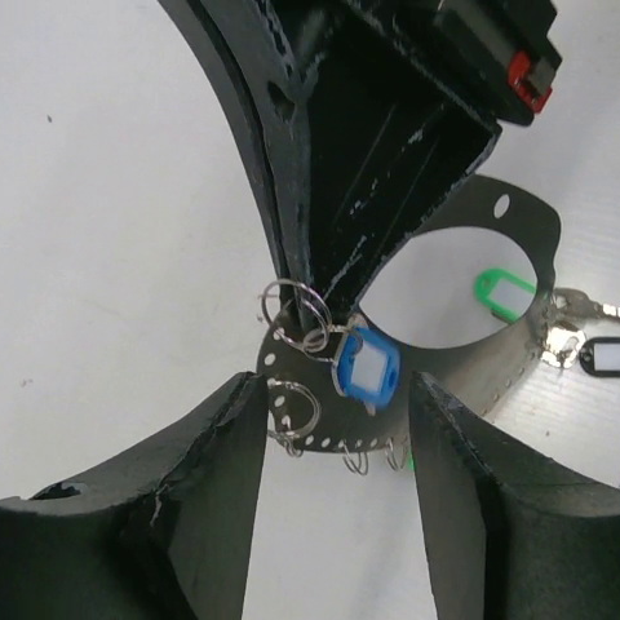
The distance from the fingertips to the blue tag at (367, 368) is 36 mm.
